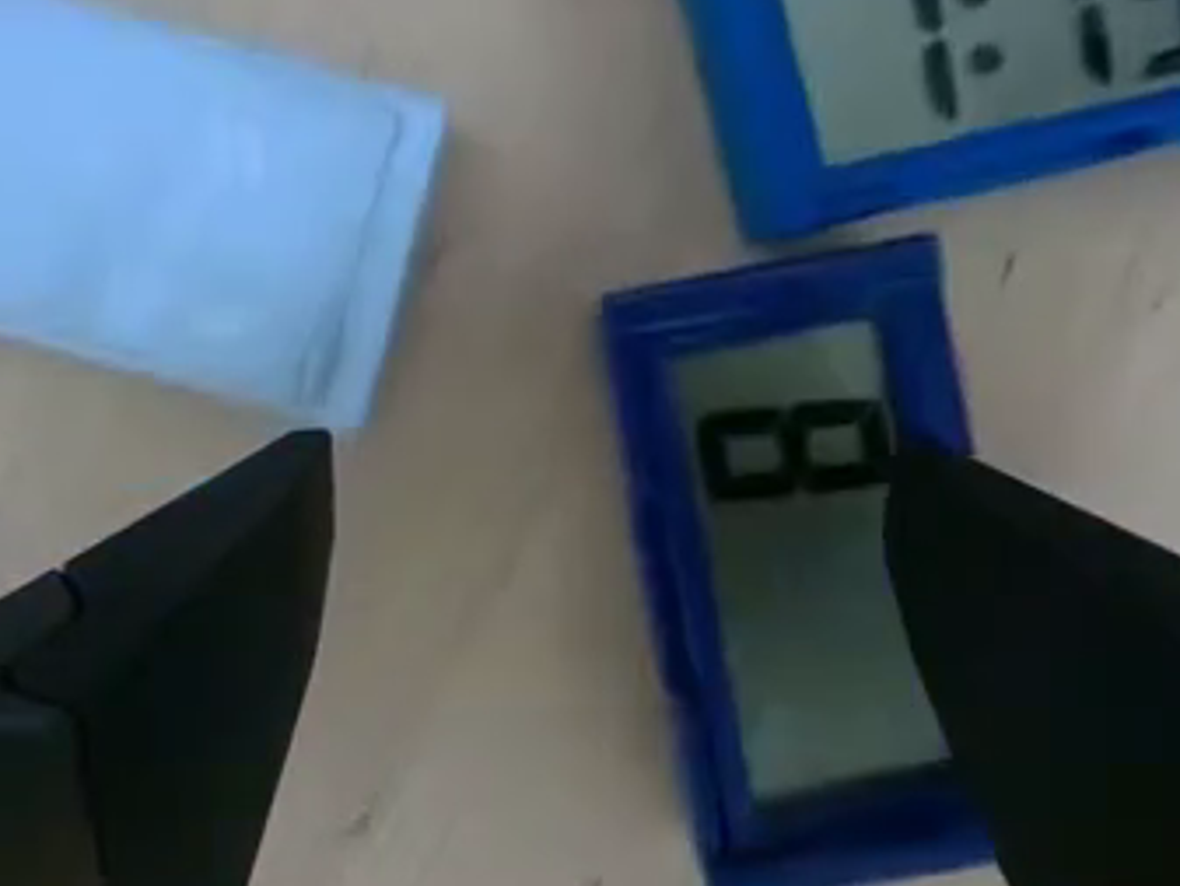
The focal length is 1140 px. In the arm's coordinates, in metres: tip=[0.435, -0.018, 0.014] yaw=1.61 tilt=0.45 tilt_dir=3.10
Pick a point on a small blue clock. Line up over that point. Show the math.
Small blue clock: at (789, 562)
Where the gripper would land: (587, 471)
Gap right in the picture ≈ 0.020 m
Gap up in the picture ≈ -0.009 m
Picture right, in the arm's axes = (cos(yaw), sin(yaw)) = (cos(1.61), sin(1.61)) = (-0.039, 0.999)
Picture up, in the arm's axes = (-sin(yaw), cos(yaw)) = (-0.999, -0.039)
Move = gap right × picture right + gap up × picture up = 0.020 × (-0.039, 0.999) + (-0.009) × (-0.999, -0.039) = (0.008, 0.020) m
Goal = tip + move = (0.435, -0.018) + (0.008, 0.020) = (0.443, 0.002) m
Length of the move = √(0.008² + 0.020²) = 0.022 m
Lined up already (within 0.02 m)? 0.022 ≥ 0.02, so no
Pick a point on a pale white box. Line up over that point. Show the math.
Pale white box: at (99, 225)
Where the gripper would land: (587, 471)
Gap right in the picture ≈ -0.049 m
Gap up in the picture ≈ 0.025 m
Picture right, in the arm's axes = (cos(yaw), sin(yaw)) = (cos(1.61), sin(1.61)) = (-0.039, 0.999)
Picture up, in the arm's axes = (-sin(yaw), cos(yaw)) = (-0.999, -0.039)
Move = gap right × picture right + gap up × picture up = -0.049 × (-0.039, 0.999) + 0.025 × (-0.999, -0.039) = (-0.023, -0.050) m
Goal = tip + move = (0.435, -0.018) + (-0.023, -0.050) = (0.412, -0.068) m
Length of the move = √((-0.023)² + (-0.050)²) = 0.055 m
Lined up already (within 0.02 m)? 0.055 ≥ 0.02, so no
